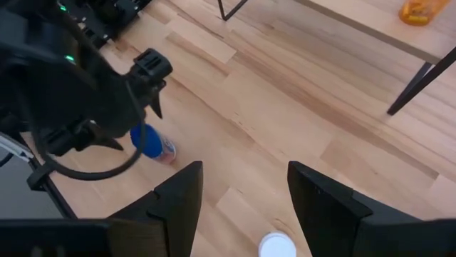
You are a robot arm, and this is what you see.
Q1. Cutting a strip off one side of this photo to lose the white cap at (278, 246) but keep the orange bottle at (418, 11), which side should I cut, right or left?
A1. left

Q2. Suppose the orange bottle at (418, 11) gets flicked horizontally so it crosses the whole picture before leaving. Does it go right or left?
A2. left

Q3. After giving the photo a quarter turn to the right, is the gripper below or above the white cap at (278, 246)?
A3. above

